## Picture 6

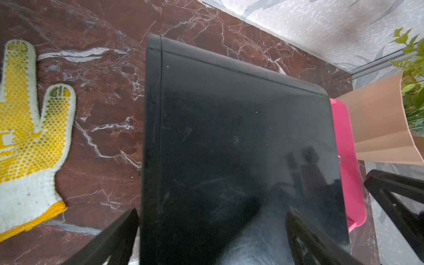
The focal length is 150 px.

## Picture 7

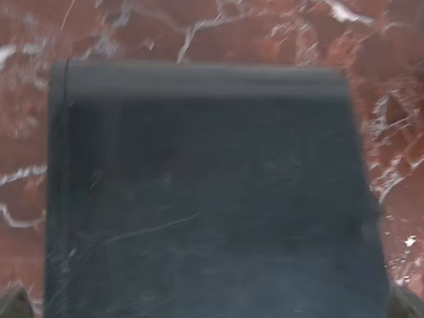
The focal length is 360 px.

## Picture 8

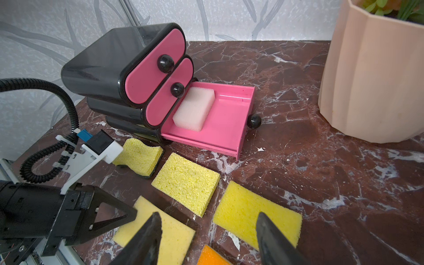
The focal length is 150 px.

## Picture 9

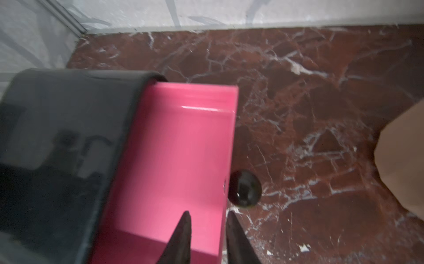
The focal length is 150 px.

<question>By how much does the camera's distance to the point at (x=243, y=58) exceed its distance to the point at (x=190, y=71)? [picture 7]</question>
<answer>22.3 centimeters</answer>
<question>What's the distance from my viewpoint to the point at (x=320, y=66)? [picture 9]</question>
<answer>29.0 centimeters</answer>
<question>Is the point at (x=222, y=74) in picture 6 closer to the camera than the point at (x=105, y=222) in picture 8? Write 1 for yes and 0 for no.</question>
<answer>1</answer>
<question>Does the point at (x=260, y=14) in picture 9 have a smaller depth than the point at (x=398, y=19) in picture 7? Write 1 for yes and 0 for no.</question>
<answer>1</answer>
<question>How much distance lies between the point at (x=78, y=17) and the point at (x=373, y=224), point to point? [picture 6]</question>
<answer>98.7 centimeters</answer>
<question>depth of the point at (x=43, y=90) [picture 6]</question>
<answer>20.0 centimeters</answer>
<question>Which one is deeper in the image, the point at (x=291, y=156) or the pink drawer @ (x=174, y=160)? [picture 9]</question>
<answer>the point at (x=291, y=156)</answer>
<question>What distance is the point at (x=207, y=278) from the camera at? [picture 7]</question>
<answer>19.0 centimeters</answer>
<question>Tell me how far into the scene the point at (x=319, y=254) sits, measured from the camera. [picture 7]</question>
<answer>21.2 centimeters</answer>
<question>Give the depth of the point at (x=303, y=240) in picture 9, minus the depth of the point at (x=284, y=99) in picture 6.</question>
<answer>8.6 centimeters</answer>
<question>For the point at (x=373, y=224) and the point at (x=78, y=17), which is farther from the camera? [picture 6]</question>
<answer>the point at (x=373, y=224)</answer>
